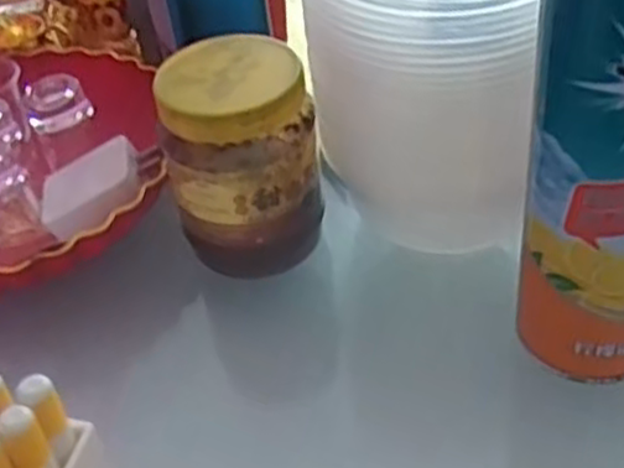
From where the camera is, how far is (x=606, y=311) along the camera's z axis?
350 mm

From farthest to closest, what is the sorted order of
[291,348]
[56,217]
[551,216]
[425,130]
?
[291,348] → [56,217] → [425,130] → [551,216]

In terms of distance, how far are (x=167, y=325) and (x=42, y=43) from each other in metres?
0.22

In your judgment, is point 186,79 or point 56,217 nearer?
point 186,79

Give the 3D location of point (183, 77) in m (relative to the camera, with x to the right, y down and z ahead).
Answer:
(-0.059, -0.073, 0.404)

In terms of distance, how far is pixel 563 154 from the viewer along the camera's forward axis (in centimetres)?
31.0

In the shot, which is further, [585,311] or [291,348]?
[291,348]

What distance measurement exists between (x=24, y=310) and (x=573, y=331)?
0.28 metres

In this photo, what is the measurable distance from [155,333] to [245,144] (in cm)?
15.5

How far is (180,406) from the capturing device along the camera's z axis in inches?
20.17

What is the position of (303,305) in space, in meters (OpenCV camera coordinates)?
(-0.005, 0.042, 0.509)

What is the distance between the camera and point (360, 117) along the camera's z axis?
0.40 metres

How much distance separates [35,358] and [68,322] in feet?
0.08

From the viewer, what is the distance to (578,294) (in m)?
0.35

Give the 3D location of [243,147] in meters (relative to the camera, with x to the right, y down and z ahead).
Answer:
(-0.031, -0.039, 0.395)

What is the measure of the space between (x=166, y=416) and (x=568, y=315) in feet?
0.83

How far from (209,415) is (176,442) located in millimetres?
25

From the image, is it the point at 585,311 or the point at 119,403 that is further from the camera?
the point at 119,403

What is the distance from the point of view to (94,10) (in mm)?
613

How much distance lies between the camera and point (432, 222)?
1.413ft

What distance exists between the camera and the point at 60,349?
477mm

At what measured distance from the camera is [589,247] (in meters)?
0.33

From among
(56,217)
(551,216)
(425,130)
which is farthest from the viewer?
(56,217)
